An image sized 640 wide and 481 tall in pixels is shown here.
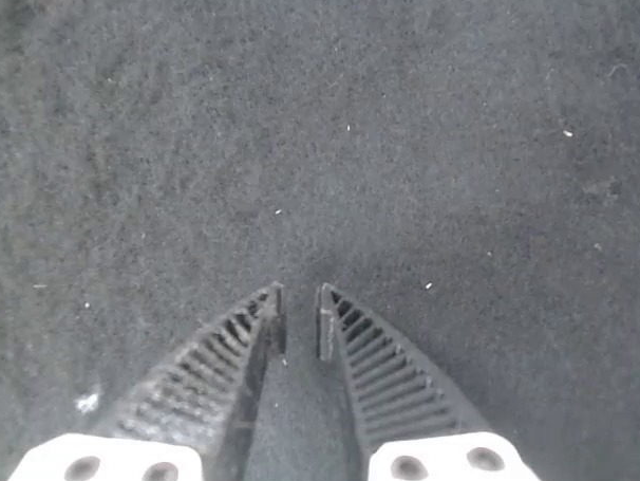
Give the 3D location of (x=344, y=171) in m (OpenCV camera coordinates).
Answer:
(0.008, -0.022, 0.150)

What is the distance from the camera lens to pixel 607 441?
0.466 feet

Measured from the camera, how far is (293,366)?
142 millimetres

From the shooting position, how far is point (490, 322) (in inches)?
5.72

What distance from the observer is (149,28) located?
0.157 metres

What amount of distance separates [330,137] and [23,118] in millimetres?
102

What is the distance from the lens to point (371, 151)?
150mm

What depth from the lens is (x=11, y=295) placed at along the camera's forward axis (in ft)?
0.519

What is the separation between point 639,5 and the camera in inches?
5.72

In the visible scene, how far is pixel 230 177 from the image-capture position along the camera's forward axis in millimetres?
154

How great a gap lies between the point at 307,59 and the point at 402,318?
87mm

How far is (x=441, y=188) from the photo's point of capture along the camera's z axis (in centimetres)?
14.8

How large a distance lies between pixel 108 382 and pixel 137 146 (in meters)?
0.076

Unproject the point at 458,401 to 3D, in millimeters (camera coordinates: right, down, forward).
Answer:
(25, 29, 88)

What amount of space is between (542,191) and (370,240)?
54mm

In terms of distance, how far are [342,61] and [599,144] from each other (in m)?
0.082

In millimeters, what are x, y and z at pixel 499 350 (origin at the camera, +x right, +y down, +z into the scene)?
(54, 33, 145)
